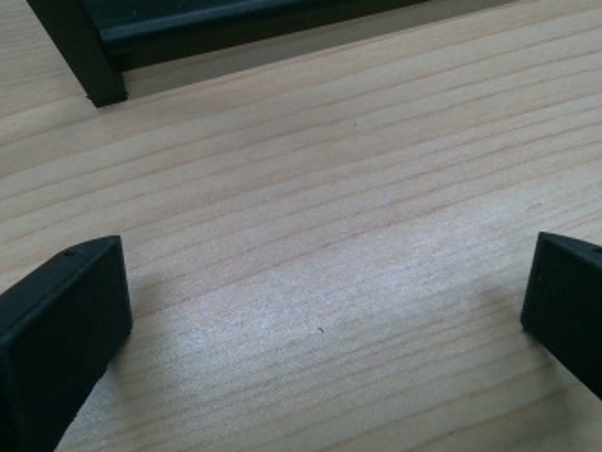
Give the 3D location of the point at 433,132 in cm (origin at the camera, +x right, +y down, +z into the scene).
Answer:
(3.3, -2.3, 10.3)

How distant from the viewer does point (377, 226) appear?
9.1 centimetres

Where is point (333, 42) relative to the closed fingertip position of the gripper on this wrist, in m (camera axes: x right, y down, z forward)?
(0.005, -0.060, 0.002)

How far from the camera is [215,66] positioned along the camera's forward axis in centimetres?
11.0

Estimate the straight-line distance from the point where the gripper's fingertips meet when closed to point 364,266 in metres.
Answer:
0.028

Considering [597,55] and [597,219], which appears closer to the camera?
[597,219]

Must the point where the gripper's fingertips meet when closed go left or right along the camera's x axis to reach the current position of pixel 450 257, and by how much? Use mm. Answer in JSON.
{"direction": "right", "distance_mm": 28}

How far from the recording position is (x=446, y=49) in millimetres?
116

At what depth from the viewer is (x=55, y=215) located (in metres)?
0.089

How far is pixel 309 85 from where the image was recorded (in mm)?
108

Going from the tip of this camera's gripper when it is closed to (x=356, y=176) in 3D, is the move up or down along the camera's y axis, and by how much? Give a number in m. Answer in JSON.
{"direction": "up", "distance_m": 0.019}

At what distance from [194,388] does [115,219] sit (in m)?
0.041

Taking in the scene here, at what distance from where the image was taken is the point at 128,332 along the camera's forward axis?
7.7cm

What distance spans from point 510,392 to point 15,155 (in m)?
0.120

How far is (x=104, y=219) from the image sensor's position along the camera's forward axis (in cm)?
8.9

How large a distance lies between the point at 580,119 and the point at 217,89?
0.094 metres

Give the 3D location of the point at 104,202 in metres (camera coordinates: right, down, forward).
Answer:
(-0.045, -0.005, 0.091)

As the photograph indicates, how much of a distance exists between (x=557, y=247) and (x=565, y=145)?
4.7 centimetres

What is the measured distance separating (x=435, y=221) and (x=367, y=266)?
0.063 ft

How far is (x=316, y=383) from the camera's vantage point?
3.02 inches

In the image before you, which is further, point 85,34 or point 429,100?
point 429,100

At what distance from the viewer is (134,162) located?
96 mm

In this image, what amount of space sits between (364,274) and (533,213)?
0.042m

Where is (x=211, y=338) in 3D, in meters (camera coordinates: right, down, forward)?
(-0.018, 0.022, 0.079)
